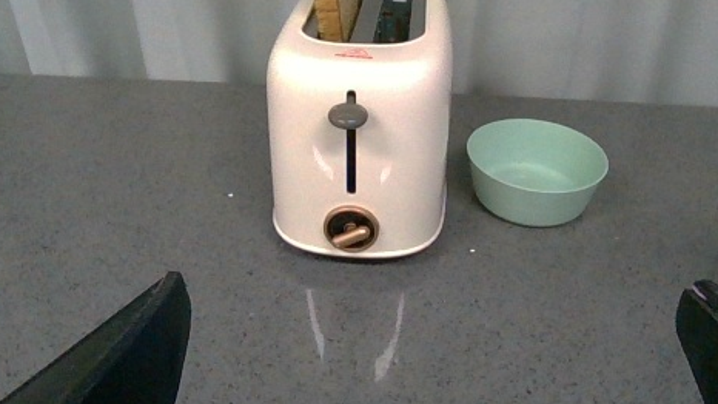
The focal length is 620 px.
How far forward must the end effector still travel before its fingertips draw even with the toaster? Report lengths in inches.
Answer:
10.7 in
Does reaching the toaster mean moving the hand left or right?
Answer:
Left
